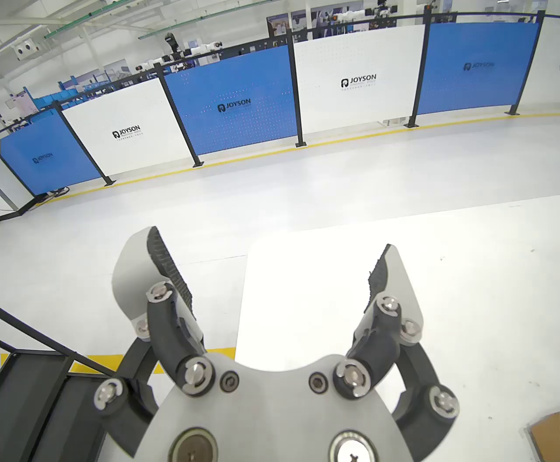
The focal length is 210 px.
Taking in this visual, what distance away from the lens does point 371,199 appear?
172.2cm

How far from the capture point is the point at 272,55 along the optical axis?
208.8 centimetres

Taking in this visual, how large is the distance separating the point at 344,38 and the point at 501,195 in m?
2.054

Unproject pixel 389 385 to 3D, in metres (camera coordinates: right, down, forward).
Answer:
(0.151, 0.192, 0.259)

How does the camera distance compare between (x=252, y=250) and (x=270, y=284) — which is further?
(x=252, y=250)

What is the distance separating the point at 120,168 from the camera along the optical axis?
2.901 m

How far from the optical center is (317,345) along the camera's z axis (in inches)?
12.28

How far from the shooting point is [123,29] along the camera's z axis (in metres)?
3.585

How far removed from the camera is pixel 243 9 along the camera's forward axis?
360.8 centimetres

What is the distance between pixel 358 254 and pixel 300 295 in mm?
149

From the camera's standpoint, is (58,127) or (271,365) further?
(58,127)

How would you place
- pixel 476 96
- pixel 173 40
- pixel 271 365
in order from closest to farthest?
pixel 271 365 → pixel 476 96 → pixel 173 40

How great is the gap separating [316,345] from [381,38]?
2966 millimetres

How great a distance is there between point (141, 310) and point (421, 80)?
3348 millimetres

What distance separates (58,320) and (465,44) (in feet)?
14.949

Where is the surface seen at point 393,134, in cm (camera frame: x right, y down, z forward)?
(147.4, -125.1, 248.6)

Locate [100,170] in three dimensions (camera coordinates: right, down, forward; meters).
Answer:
(-2.484, -0.949, 2.897)

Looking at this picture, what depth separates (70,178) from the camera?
292.7 cm

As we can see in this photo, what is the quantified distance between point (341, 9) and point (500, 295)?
5.322 m

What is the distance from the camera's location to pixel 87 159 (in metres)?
2.767

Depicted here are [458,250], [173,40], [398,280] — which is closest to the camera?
[398,280]

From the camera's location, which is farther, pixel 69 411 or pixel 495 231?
pixel 69 411

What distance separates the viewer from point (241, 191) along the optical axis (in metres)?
2.153
